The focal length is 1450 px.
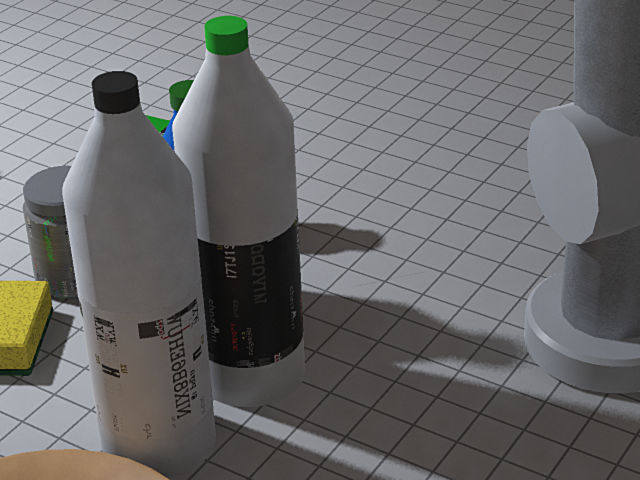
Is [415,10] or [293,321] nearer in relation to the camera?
[293,321]

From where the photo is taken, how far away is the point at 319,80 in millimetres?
1593

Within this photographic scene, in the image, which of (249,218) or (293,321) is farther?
(293,321)

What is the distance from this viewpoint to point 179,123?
103.5 centimetres

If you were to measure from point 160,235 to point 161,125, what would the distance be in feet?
1.614

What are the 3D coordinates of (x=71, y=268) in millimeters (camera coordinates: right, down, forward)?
(-214, 25, 1247)

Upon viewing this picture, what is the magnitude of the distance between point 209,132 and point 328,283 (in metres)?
0.300

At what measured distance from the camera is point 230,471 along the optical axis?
1085 millimetres

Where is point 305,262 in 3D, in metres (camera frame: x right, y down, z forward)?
(-0.013, 0.020, 1.307)

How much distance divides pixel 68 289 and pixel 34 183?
9.7 cm

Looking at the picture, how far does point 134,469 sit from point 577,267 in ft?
1.225

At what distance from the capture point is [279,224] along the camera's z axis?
1.063 m

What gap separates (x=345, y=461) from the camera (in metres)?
1.090

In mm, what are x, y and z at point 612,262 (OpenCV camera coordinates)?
(223, 17, 1106)

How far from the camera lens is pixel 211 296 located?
3.581 ft

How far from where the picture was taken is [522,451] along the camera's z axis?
1.094m

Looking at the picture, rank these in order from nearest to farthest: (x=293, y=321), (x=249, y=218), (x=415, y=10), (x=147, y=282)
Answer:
(x=147, y=282), (x=249, y=218), (x=293, y=321), (x=415, y=10)

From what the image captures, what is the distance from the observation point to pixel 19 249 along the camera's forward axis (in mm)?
1338

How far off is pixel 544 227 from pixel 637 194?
294 millimetres

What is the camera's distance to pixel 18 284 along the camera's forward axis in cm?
123.6

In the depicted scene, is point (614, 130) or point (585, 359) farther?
point (585, 359)

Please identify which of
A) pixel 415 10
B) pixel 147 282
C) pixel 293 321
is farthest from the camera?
pixel 415 10

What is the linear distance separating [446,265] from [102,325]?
394 millimetres
